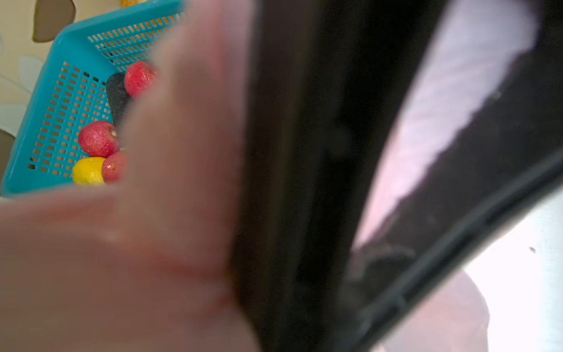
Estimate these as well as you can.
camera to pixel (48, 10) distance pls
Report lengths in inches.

I'd say 18.5in.

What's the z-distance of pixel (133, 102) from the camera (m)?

The camera is 0.444m from pixel (133, 102).

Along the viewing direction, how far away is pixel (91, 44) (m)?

Somewhere near 0.429m.

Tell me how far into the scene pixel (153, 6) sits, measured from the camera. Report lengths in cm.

I'd estimate 35.5cm.

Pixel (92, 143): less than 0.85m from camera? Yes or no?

yes

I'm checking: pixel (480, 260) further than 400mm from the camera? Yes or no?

no

